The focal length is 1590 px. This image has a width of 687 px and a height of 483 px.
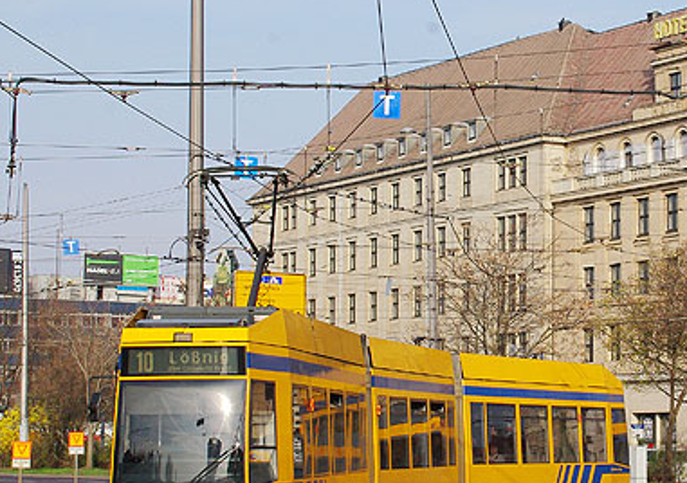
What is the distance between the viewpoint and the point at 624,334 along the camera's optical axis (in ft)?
203

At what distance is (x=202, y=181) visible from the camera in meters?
25.4

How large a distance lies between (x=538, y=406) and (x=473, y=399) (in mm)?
2376

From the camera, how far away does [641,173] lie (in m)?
76.4

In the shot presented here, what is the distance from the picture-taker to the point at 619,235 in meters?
77.9

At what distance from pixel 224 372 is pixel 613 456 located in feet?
58.0

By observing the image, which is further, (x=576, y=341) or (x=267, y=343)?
(x=576, y=341)

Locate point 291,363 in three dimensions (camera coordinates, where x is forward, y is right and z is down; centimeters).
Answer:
(2020, -66, 154)

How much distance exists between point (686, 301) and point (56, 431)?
117 feet

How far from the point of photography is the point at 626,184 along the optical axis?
7716cm

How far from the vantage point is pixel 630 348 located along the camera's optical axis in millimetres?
61543

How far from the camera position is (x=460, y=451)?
29428 mm

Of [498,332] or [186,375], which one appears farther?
[498,332]

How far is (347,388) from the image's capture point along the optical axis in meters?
23.1

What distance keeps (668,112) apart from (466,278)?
1323 cm

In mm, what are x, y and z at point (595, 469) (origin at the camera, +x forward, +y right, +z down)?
(33863, 5436, 4921)

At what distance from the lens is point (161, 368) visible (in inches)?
756

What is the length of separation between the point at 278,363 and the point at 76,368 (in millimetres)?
61764

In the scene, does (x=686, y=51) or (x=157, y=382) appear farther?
(x=686, y=51)

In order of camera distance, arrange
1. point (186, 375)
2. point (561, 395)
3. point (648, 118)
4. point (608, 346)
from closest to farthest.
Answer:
1. point (186, 375)
2. point (561, 395)
3. point (608, 346)
4. point (648, 118)

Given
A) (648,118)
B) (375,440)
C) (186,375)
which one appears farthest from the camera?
(648,118)

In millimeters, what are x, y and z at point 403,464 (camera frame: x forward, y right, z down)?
(26195, 982, 3686)

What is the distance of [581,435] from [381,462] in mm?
9161
